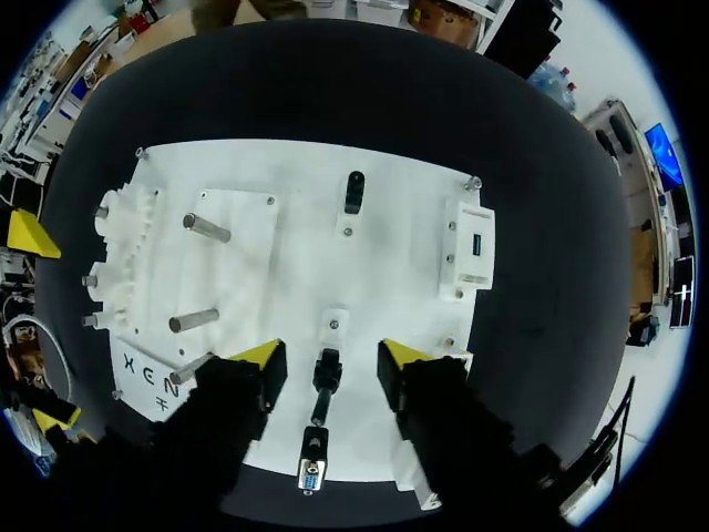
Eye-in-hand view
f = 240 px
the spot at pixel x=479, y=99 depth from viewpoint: 161 mm
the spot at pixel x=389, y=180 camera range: 144 mm
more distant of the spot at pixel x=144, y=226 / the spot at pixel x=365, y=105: The spot at pixel x=365, y=105
